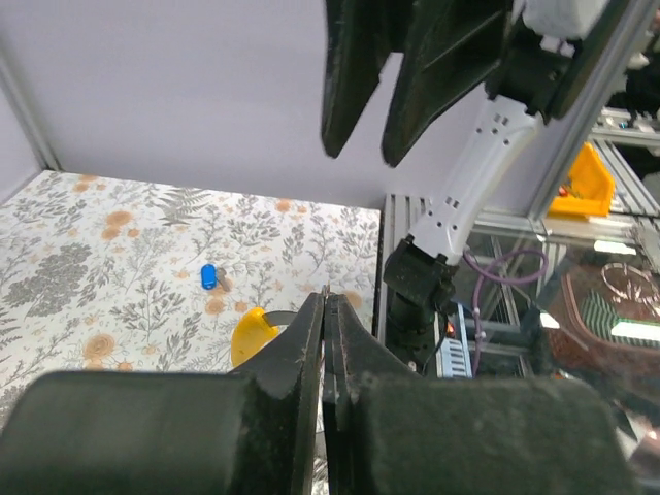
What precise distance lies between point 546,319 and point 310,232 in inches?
16.29

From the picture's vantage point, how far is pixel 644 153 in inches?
45.07

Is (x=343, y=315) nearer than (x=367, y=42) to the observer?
Yes

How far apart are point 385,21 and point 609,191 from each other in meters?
0.794

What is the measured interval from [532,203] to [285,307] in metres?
0.529

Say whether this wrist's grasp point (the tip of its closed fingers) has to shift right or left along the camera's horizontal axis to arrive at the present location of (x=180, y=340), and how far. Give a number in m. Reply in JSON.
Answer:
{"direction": "left", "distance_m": 0.207}

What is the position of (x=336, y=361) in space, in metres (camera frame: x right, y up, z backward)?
(0.001, -0.023, -0.084)

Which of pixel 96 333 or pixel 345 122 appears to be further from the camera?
pixel 96 333

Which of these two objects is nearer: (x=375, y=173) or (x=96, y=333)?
(x=96, y=333)

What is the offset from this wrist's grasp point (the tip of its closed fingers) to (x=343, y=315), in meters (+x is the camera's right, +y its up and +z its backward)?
(0.007, 0.001, 0.033)

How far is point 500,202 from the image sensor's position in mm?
799

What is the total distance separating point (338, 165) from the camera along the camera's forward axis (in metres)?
0.797

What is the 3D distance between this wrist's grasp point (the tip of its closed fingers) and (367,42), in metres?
0.108

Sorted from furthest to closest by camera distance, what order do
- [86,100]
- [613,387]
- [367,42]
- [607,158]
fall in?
[607,158] → [86,100] → [613,387] → [367,42]

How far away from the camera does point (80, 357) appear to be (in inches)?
20.70

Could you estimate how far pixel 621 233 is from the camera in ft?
2.576

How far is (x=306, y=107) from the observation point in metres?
0.723

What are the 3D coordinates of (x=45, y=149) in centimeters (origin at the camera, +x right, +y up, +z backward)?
(-60.3, 21.9, -83.2)

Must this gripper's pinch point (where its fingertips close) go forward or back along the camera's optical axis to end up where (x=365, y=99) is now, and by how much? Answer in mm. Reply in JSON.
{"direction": "forward", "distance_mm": 27}

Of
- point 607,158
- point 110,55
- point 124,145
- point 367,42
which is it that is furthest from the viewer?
point 607,158

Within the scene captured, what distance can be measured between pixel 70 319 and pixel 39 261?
151mm

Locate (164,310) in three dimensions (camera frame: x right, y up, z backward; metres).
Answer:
(-0.247, -0.085, -0.587)

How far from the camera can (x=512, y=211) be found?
2.653 feet

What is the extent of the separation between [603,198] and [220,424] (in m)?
0.937

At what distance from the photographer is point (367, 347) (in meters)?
0.093

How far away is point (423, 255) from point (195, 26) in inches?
20.71

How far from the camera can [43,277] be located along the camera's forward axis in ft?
2.033
